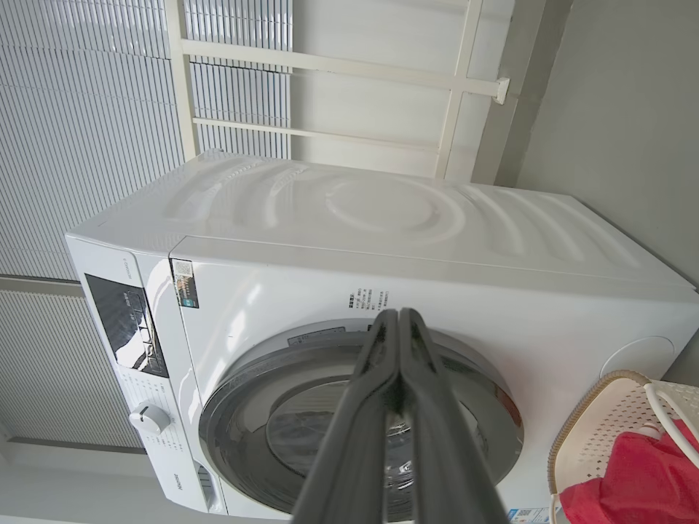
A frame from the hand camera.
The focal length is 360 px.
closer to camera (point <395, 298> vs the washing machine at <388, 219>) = point <395, 298>
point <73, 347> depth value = 1.750 meters
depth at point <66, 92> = 1.284 meters
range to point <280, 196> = 0.619 meters
